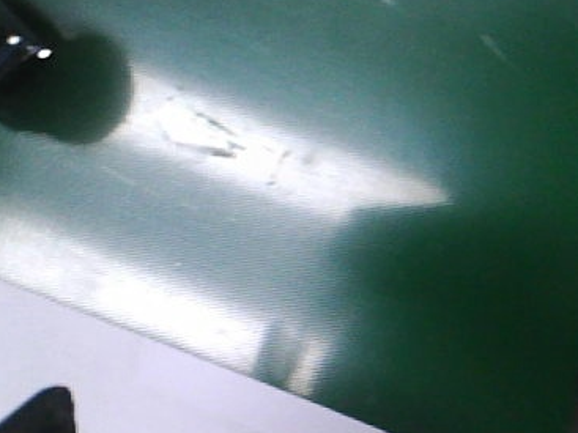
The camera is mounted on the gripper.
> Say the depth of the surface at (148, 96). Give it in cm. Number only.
23
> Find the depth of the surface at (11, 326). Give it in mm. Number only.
313
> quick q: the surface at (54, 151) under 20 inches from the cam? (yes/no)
yes
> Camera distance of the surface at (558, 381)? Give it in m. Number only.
0.21
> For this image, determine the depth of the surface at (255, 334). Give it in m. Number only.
0.23
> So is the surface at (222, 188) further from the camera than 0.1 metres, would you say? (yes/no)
yes
